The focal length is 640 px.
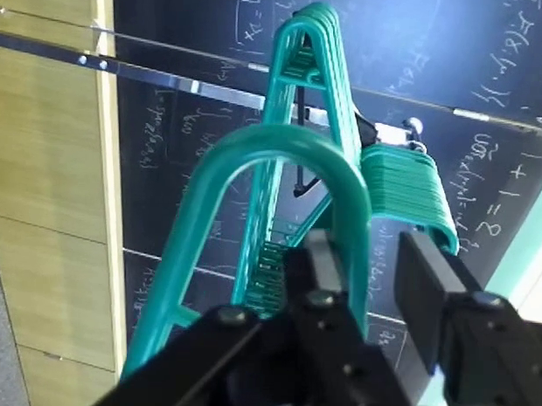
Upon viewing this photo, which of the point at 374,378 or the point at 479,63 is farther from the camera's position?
the point at 479,63

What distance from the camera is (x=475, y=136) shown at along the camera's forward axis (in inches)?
93.98

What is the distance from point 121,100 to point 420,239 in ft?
9.387

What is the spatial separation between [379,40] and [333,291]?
2209mm

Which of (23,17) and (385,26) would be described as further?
(23,17)

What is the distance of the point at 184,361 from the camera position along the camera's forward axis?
4.24 inches

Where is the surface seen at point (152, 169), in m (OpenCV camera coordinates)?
(-0.583, -0.163, 3.134)

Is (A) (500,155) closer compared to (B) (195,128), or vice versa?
(A) (500,155)

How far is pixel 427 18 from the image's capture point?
2143 millimetres

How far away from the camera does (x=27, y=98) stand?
3.005 meters

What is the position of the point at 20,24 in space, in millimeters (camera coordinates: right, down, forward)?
(-1015, -727, 2582)

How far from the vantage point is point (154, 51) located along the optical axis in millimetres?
2529

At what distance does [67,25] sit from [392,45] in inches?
50.19

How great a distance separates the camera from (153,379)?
0.337 ft

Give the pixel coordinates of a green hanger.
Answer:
(282, 142)

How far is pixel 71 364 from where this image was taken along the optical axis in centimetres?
460.4

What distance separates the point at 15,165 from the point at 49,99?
551 mm

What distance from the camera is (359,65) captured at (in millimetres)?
2319
